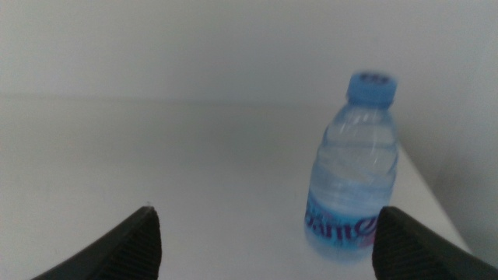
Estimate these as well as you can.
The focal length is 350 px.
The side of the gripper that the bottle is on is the right.
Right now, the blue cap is 15.1 centimetres from the gripper tips.
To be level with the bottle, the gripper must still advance 13.5 centimetres.
